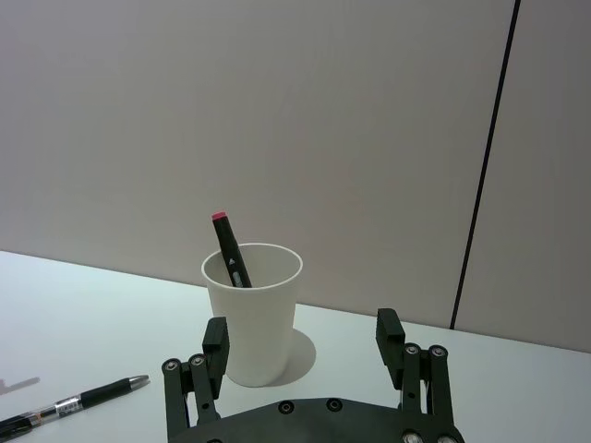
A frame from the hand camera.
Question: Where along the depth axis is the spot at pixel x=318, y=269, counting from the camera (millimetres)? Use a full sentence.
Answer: The depth of the spot at pixel x=318, y=269 is 440 millimetres.

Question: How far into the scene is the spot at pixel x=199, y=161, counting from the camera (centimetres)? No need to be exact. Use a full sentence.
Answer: The spot at pixel x=199, y=161 appears at a camera distance of 43 centimetres.

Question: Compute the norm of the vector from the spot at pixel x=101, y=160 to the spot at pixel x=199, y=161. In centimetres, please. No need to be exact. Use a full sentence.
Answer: Measured in 3D, the distance from the spot at pixel x=101, y=160 to the spot at pixel x=199, y=161 is 15 centimetres.

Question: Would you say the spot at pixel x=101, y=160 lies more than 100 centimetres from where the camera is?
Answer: no

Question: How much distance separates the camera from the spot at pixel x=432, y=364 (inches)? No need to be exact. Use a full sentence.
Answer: From the viewpoint of this photo, the spot at pixel x=432, y=364 is 5 inches away.

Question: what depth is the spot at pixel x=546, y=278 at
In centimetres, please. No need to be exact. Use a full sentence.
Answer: The distance from the camera to the spot at pixel x=546, y=278 is 37 centimetres.

